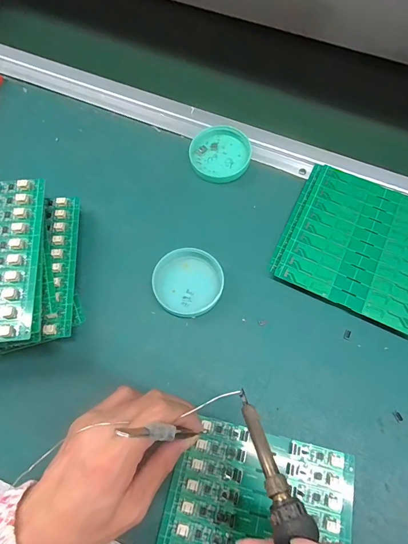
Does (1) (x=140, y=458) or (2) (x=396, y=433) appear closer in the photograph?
(1) (x=140, y=458)

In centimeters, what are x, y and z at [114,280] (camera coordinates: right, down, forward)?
(-8.5, 0.8, 32.2)

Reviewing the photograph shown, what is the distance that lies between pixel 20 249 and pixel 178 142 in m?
0.21

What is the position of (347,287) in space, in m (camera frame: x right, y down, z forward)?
(0.132, 0.014, 0.312)

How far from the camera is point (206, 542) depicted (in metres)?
0.24

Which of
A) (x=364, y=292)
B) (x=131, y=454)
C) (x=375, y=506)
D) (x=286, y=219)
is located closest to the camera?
(x=131, y=454)

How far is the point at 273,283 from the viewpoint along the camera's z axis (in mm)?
325

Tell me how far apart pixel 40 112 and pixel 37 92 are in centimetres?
3.4

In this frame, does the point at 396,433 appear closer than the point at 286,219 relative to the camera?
Yes

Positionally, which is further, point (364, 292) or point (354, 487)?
point (364, 292)

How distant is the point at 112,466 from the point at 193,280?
0.557 ft

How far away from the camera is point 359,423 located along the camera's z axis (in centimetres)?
28.0

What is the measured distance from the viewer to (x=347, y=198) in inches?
13.54

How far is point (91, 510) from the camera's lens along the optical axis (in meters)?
0.20

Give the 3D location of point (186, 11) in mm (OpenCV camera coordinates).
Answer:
(-37, -528, 688)

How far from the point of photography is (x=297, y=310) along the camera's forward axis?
31.2 centimetres

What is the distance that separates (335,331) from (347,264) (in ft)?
0.21

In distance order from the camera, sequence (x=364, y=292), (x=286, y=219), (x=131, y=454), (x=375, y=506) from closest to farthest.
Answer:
(x=131, y=454), (x=375, y=506), (x=364, y=292), (x=286, y=219)

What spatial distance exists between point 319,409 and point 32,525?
0.22m

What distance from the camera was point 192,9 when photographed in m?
0.68

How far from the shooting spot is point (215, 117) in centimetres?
40.3

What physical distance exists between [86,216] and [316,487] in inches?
12.33

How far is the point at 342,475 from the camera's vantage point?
262 millimetres
